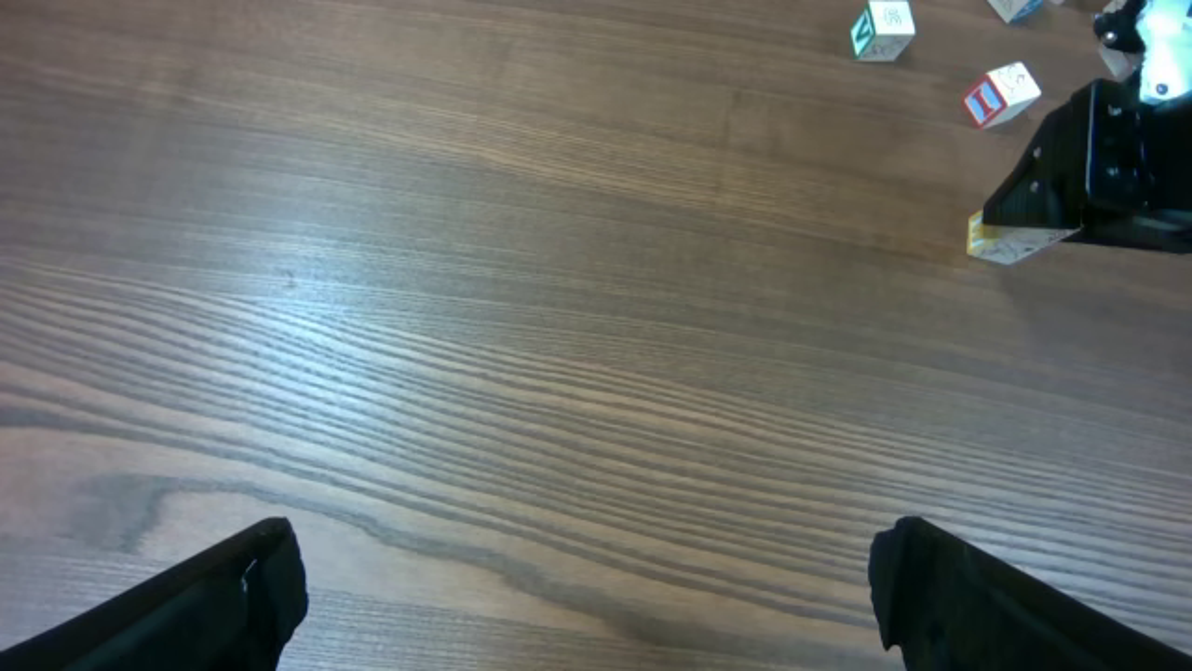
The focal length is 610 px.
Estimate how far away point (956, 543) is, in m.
0.08
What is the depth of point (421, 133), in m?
0.41
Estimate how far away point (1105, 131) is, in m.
0.29
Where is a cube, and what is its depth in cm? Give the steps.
Position in the image: (883, 28)
Edges: (852, 30), (913, 30)
Apparent size = 913 - 852 = 61 px
True size ≈ 4.2 cm
Distance from the camera = focal length · true size / apparent size = 610 · 4.2 / 61 = 42.0 cm
